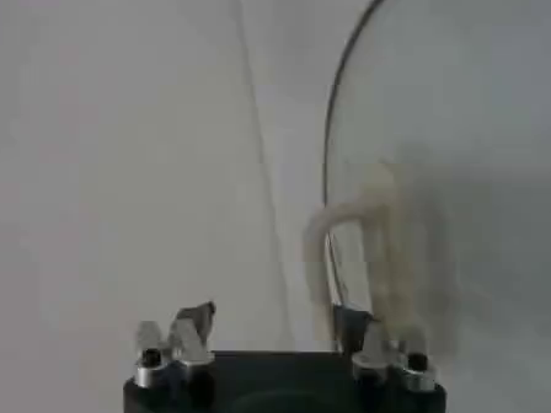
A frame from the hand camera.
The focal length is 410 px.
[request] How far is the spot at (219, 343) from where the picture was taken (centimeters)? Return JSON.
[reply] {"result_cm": 58.1}
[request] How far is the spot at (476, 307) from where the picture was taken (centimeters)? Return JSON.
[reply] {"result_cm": 20.2}
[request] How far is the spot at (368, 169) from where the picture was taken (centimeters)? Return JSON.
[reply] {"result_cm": 27.0}
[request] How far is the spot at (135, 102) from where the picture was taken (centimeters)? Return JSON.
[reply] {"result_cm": 51.8}
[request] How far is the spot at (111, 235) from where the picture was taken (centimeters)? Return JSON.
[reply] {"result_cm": 52.7}
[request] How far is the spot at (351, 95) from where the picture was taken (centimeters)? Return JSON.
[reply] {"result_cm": 26.7}
